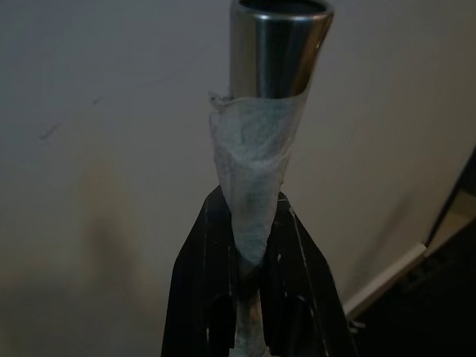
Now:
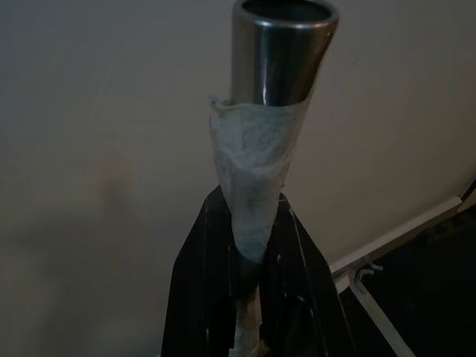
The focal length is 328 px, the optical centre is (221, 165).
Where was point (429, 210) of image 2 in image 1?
[398, 259]
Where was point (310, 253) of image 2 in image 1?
on the gripper
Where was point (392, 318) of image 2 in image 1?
out of view
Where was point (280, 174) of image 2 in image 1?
on the gripper
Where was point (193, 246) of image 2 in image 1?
on the gripper
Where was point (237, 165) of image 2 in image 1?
moved
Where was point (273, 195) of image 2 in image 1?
on the gripper
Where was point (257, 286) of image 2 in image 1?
on the gripper
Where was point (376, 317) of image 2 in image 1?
out of view
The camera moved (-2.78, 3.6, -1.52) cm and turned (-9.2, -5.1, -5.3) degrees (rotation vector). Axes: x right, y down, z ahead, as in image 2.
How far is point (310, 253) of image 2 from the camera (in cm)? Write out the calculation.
In image 1: it moves with the camera, so can't triangulate
Depth ≈ 7.3 cm
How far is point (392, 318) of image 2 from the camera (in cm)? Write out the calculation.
In image 1: out of view, so can't triangulate
Depth ≈ 73.4 cm
